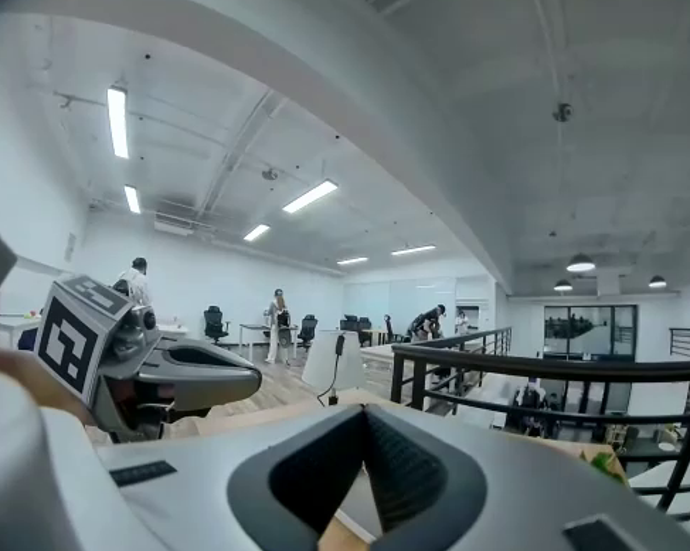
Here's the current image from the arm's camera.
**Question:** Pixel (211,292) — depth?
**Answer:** 5.39 m

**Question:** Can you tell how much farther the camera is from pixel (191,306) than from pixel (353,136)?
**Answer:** 3.91 m

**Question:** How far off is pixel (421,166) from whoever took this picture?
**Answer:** 1.28 m

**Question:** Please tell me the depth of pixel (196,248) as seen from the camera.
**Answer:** 5.25 m

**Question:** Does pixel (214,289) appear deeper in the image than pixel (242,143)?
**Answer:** yes

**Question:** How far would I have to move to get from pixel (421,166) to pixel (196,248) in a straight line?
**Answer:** 6.00 m

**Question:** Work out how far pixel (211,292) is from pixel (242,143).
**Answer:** 4.12 m

